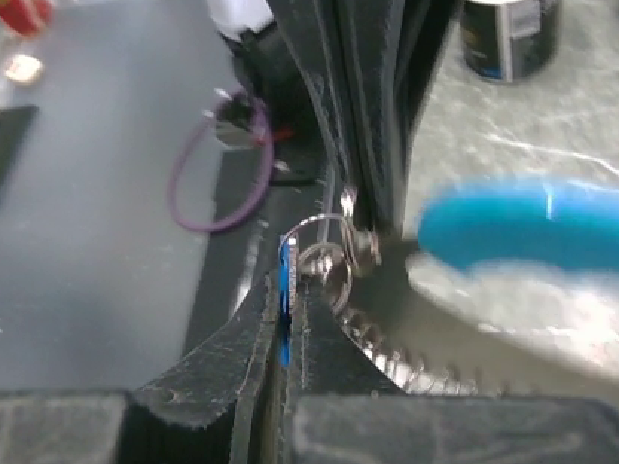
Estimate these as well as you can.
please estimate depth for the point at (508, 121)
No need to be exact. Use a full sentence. Looking through the camera, the point at (508, 121) is about 57 cm away.
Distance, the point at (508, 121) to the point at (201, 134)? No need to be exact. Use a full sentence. A straight line from the point at (508, 121) to the point at (201, 134) would be 34 cm long.
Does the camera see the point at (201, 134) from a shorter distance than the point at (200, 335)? No.
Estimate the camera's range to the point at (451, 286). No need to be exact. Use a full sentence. Looking through the camera, the point at (451, 286) is about 51 cm away.
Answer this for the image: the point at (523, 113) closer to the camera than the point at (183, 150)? Yes.
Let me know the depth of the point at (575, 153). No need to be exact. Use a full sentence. The camera sees the point at (575, 153) at a depth of 54 cm.
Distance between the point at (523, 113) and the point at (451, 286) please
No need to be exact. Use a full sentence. In the real scene, the point at (523, 113) and the point at (451, 286) are separated by 20 cm, point to point.
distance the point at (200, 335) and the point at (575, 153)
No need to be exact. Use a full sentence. Measured in 3D, the distance from the point at (200, 335) to the point at (575, 153) is 39 cm.
